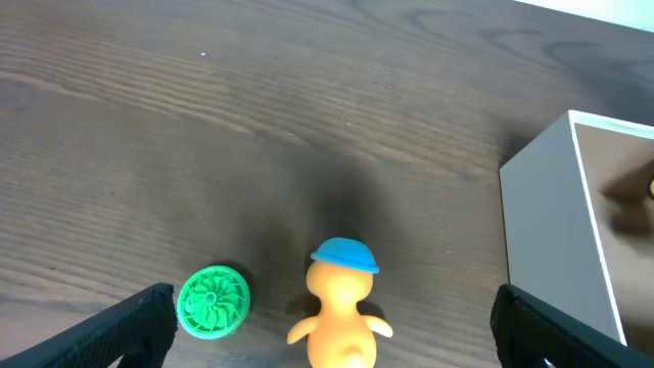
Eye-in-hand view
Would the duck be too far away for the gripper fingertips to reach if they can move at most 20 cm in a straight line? Nope
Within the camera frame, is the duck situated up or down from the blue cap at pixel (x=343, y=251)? down
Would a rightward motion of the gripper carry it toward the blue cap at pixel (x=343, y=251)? Yep
